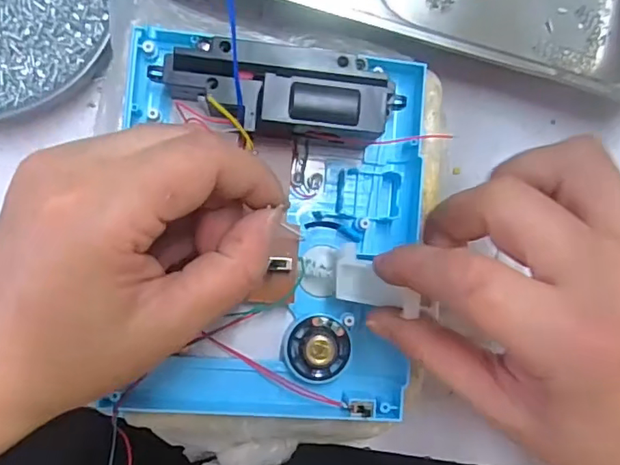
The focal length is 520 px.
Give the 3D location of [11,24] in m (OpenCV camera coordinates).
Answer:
(-0.140, -0.098, 0.245)

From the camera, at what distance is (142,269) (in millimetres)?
163

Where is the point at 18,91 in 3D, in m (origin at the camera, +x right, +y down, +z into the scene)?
(-0.136, -0.066, 0.244)

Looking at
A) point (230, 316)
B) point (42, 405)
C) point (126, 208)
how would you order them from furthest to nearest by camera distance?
point (230, 316)
point (42, 405)
point (126, 208)

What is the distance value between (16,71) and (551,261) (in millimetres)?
244

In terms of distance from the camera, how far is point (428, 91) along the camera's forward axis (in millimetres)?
245

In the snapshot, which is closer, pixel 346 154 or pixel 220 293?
pixel 220 293

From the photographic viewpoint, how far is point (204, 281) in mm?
173

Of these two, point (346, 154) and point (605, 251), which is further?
point (346, 154)

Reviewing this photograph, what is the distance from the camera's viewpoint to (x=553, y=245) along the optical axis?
0.531ft

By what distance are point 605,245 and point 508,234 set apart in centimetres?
2.9

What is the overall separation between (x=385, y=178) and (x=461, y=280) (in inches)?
3.58

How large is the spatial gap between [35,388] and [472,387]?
0.145m

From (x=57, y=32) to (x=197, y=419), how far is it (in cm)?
19.2

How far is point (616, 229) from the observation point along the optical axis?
167 millimetres

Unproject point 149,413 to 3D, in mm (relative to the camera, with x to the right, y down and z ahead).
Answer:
(-70, 79, 228)

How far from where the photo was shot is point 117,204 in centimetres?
14.8

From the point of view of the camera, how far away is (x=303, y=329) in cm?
23.7

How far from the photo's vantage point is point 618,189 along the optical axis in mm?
167

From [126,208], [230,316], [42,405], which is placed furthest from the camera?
[230,316]

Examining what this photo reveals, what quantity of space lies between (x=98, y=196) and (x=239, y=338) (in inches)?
4.44

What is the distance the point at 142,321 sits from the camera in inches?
6.44

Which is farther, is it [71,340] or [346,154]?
[346,154]
